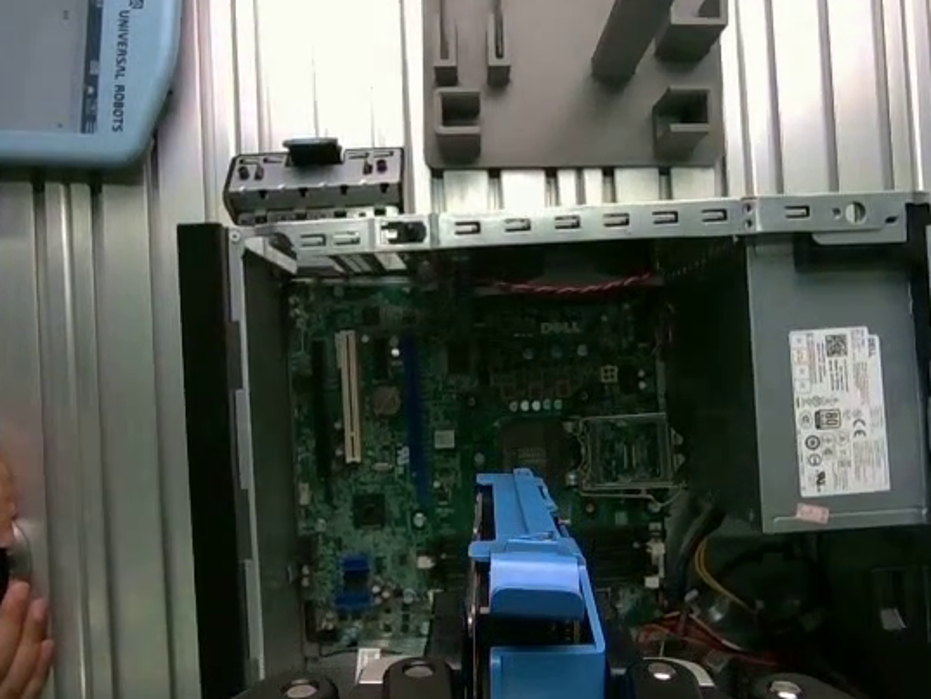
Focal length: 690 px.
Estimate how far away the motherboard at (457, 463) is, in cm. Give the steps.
Actual size ≈ 25.0 cm
Edges: (296, 468), (679, 457)
Size in the image = sqrt((679 - 296)^2 + (468 - 457)^2) = 383 px
Depth = focal length * actual size / size in the image = 690 * 25.0 / 383 = 45.0 cm
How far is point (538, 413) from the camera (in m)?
0.46
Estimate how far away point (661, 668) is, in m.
0.11
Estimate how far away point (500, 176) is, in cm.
48.0
